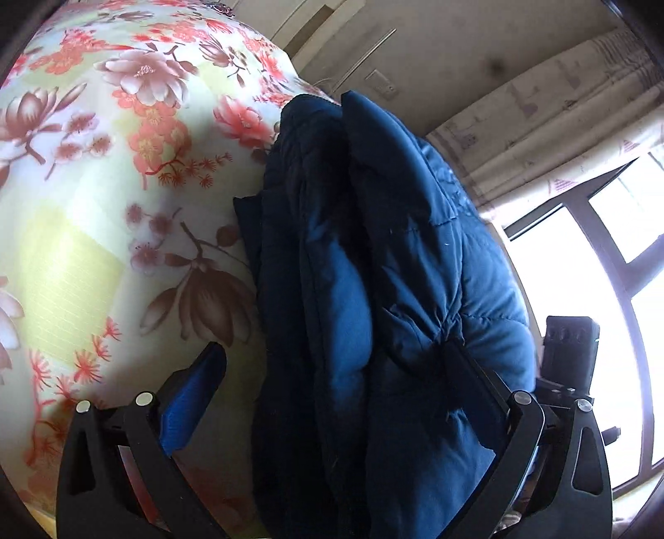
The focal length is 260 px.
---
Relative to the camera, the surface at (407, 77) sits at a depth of 90.2 centimetres.
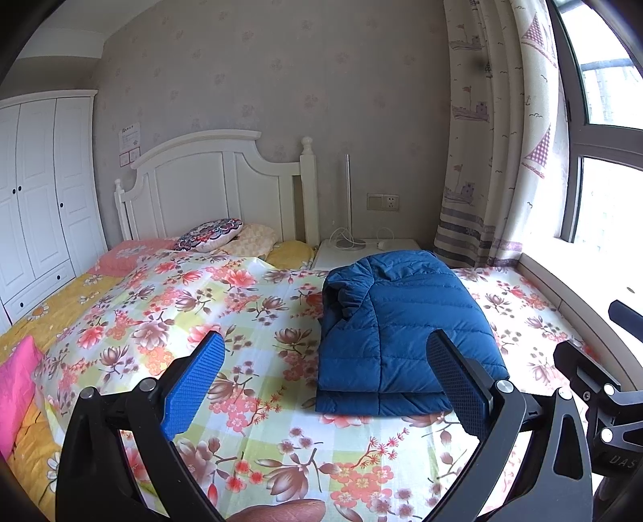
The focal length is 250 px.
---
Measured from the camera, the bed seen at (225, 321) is 47.0 centimetres away.
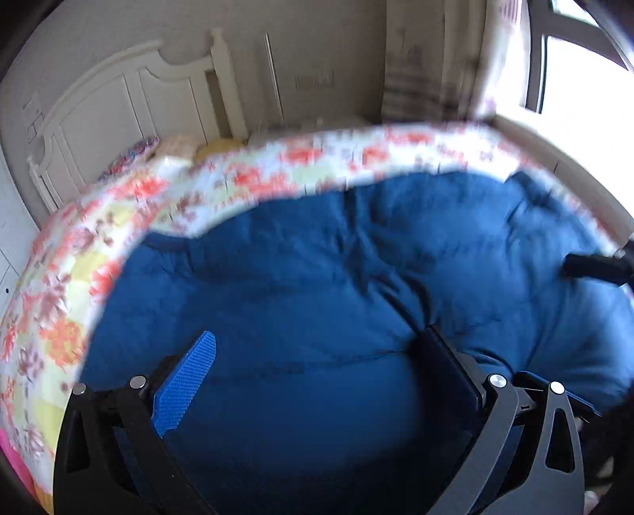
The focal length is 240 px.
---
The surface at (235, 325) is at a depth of 12.8 centimetres.
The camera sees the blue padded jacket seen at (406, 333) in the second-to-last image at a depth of 27.4 centimetres.
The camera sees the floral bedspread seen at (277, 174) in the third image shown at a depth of 33.4 centimetres.
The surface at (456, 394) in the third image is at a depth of 7.1 centimetres.
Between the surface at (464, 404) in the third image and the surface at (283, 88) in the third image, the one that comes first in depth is the surface at (464, 404) in the third image.
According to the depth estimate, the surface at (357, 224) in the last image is 16.7 centimetres from the camera.
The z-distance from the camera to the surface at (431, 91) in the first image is 95.3 centimetres.
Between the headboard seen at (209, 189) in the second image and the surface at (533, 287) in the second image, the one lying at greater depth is the headboard seen at (209, 189) in the second image.
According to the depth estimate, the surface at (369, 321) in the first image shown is 9.8 centimetres from the camera.
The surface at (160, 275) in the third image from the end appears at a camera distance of 9.5 centimetres.
